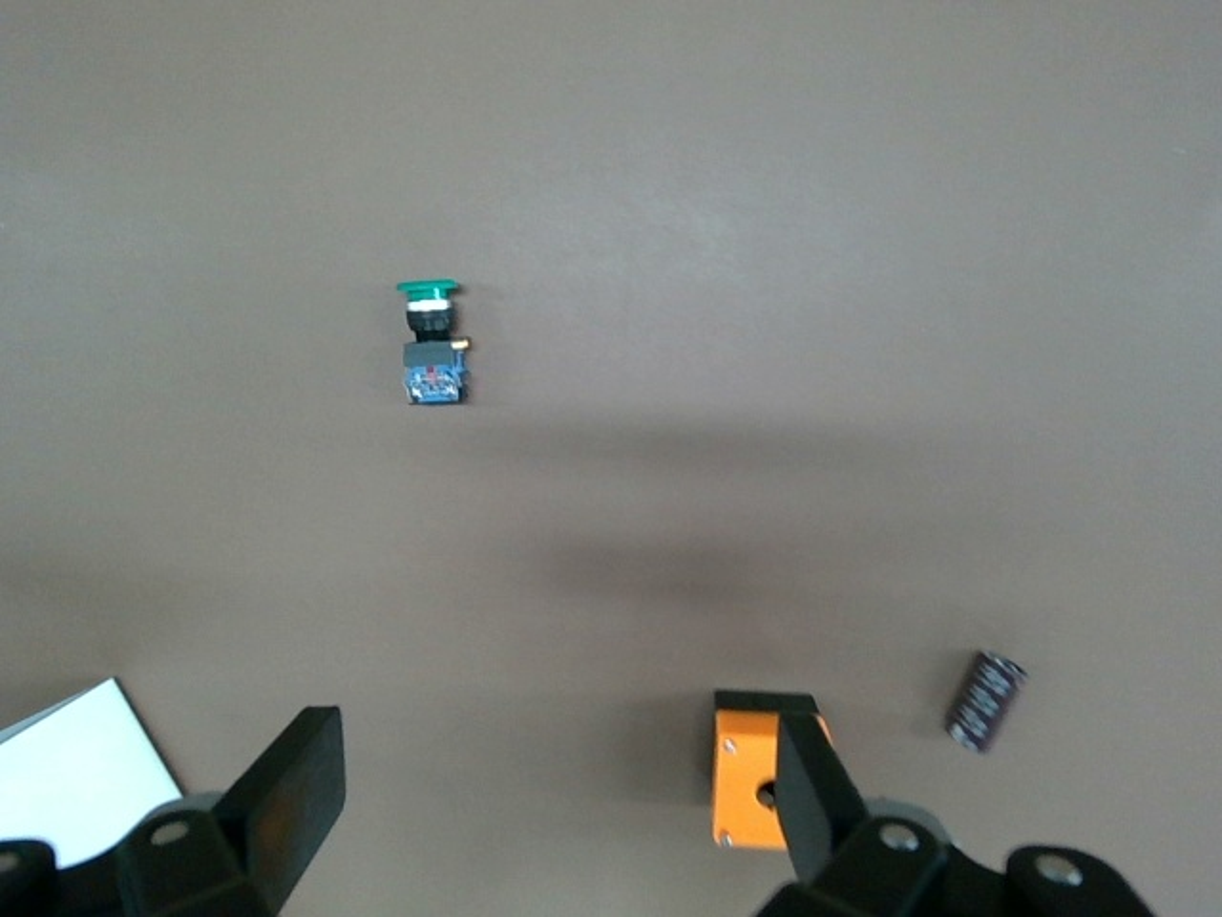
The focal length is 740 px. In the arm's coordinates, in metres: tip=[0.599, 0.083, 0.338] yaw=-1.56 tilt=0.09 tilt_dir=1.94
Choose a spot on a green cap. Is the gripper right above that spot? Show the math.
Green cap: pixel (417, 291)
Where the gripper would land: (635, 475)
Error right in the image ≈ -0.133 m
Error up in the image ≈ 0.121 m
Image right, in the arm's axes = (cos(yaw), sin(yaw)) = (cos(-1.56), sin(-1.56)) = (0.011, -1.000)
Image up, in the arm's axes = (-sin(yaw), cos(yaw)) = (1.000, 0.011)
Move = error right · image right + error up · image up = -0.133 · (0.011, -1.000) + 0.121 · (1.000, 0.011) = (0.120, 0.134) m
New position = tip + move = (0.599, 0.083) + (0.120, 0.134) = (0.719, 0.217) m
Distance to move = √(0.120² + 0.134²) = 0.180 m
Lined up (within 0.02 m)? 0.180 ≥ 0.02, so no
